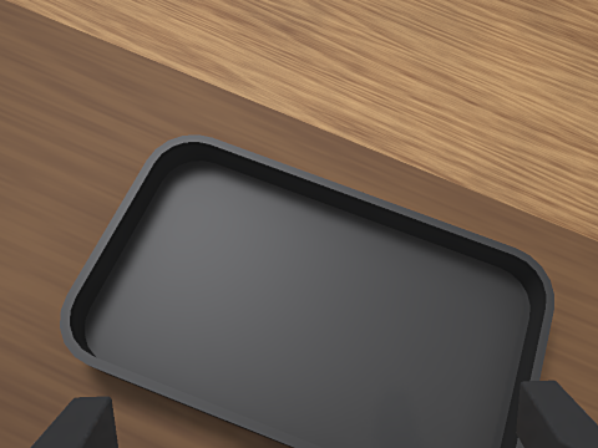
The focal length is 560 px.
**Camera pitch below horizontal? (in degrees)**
67

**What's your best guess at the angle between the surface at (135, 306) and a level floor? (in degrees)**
0

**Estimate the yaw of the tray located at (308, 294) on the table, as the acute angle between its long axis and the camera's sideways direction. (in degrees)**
22

